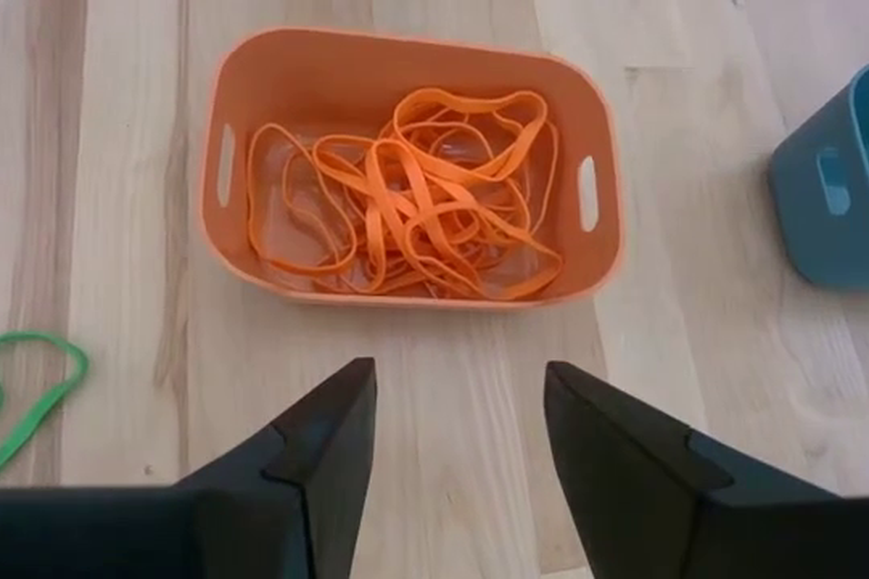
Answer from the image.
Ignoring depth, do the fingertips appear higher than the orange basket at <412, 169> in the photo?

no

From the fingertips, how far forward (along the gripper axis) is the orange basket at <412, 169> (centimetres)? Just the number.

12.3

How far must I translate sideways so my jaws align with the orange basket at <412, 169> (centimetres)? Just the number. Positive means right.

-1.1

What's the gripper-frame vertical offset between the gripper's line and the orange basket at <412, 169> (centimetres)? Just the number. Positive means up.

2.8

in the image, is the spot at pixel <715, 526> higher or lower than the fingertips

lower

